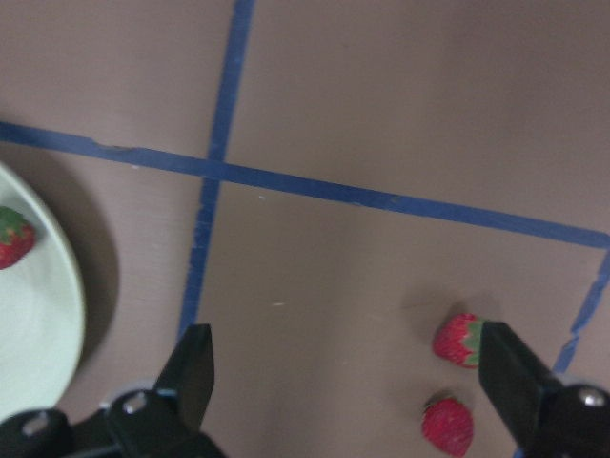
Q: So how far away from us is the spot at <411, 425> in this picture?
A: It's 277 mm away.
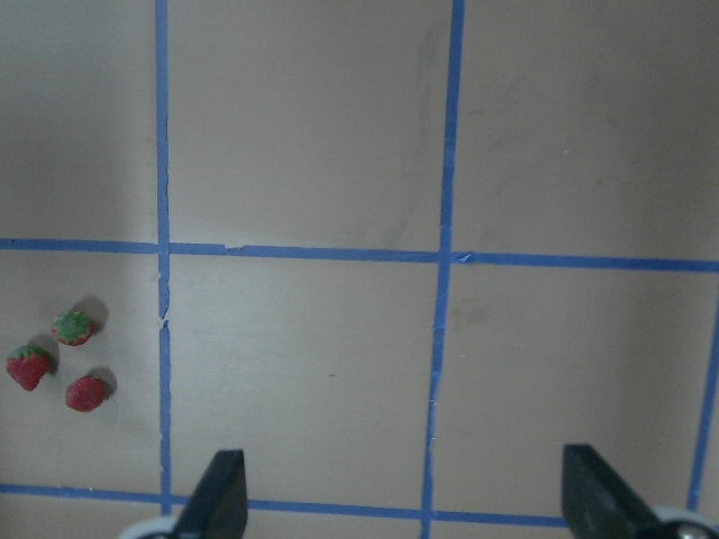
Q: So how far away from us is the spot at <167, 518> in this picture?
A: It's 493 mm away.
